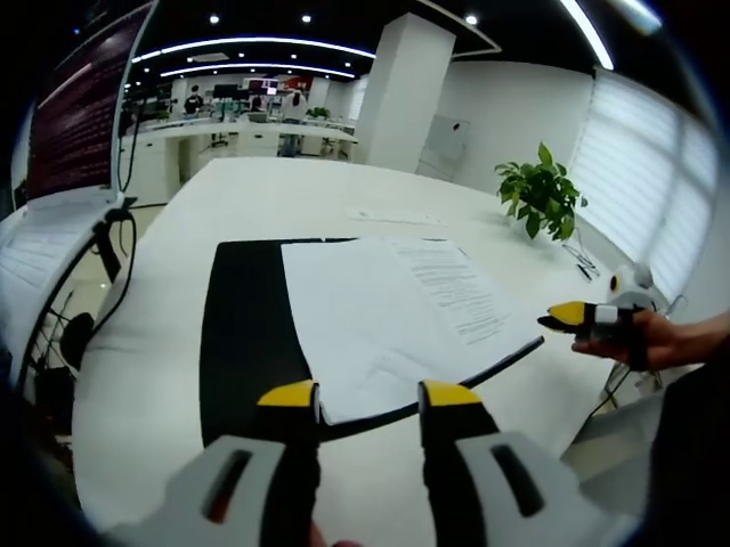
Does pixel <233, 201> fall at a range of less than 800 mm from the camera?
yes

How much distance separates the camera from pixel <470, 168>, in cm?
279.6 cm

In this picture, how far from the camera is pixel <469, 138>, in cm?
270.1 cm

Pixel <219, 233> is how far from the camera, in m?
0.371 m

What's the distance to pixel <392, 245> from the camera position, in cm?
44.4 cm

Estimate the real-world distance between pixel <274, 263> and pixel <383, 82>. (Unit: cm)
284.7 cm

